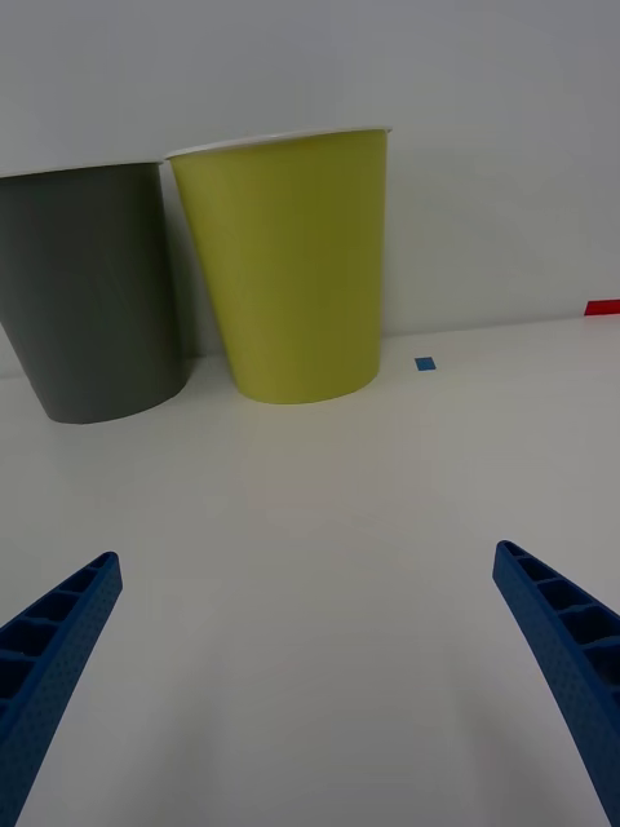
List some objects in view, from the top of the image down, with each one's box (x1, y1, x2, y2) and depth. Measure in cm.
yellow paper cup: [168, 128, 389, 403]; 40.9 cm
dark gray cup: [0, 163, 186, 423]; 45.5 cm

